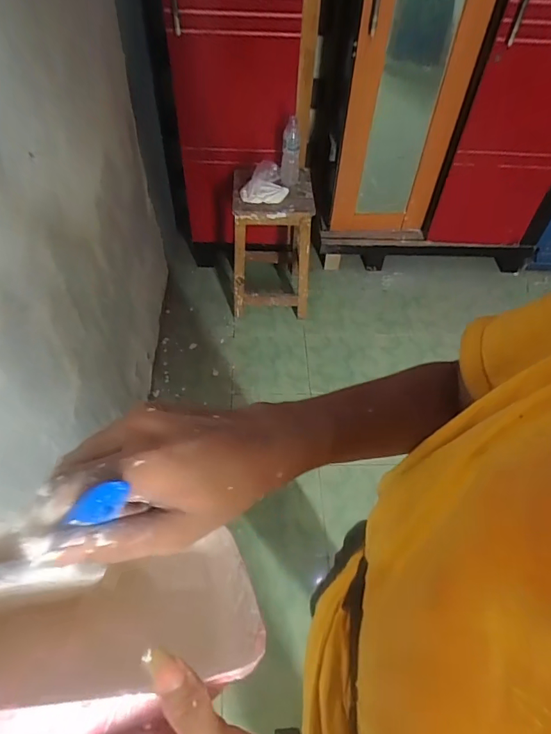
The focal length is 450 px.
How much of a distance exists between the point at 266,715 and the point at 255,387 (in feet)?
3.328

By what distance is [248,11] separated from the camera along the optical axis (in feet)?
4.822

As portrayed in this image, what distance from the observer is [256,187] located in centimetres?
162.3

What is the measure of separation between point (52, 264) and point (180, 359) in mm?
912

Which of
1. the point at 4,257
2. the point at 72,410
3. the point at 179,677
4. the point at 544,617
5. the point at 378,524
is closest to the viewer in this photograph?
the point at 544,617

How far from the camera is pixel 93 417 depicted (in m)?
1.079

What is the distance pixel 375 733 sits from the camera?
293 millimetres

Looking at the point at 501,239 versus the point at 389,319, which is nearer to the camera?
the point at 389,319

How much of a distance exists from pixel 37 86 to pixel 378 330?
1.499 metres

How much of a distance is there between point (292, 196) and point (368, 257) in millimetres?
620

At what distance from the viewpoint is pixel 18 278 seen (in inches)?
30.75

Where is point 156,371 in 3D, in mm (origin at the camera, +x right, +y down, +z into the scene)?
(-472, 19, 1786)

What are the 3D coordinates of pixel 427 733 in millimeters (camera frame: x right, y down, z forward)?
(76, 183, 225)

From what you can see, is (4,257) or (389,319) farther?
(389,319)

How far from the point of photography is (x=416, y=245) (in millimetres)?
2182

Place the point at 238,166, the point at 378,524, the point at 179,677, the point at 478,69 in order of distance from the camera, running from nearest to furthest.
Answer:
the point at 179,677
the point at 378,524
the point at 238,166
the point at 478,69

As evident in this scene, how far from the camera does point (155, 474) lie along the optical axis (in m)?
0.215

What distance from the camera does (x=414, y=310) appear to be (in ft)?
6.397

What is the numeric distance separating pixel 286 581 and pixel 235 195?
4.205ft

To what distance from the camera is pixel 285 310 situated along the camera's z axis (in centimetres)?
193.7

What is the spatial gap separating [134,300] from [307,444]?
4.682 feet

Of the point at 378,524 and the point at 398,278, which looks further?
the point at 398,278

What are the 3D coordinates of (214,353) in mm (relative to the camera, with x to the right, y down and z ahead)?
(-247, -56, 1836)
